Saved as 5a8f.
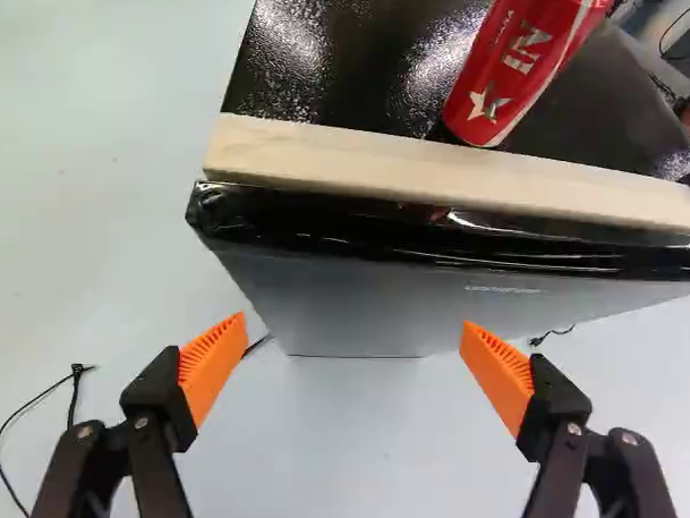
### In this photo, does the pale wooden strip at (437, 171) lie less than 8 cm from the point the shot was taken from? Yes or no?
No.

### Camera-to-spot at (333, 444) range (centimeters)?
78.1 cm.

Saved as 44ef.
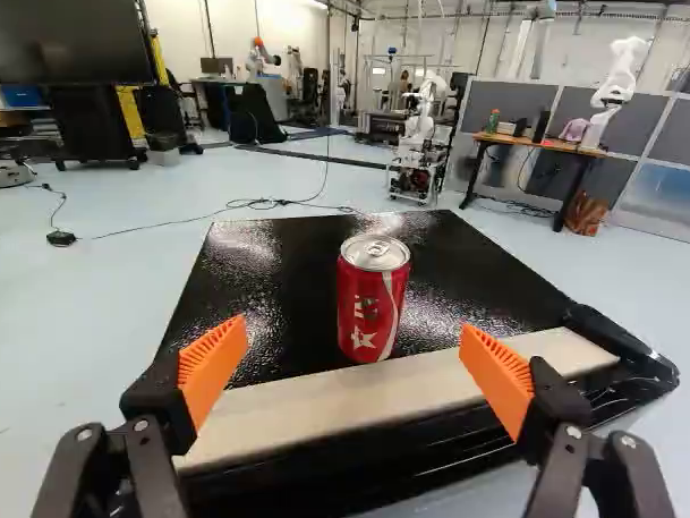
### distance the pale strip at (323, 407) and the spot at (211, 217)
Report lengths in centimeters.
248.8 cm.

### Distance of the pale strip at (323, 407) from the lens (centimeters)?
21.8 cm.

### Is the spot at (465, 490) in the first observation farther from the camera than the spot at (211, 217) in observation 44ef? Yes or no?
No.

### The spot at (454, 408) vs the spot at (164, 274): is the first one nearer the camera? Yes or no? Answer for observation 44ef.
Yes.

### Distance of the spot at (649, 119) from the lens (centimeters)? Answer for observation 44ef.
223.3 cm.

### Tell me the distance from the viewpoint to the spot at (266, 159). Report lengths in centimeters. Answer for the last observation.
423.1 cm.

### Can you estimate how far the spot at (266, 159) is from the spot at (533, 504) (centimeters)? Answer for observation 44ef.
462.0 cm.

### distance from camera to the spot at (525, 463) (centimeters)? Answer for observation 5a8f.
84.2 cm.

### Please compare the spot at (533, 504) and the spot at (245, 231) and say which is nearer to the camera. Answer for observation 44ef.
The spot at (533, 504).

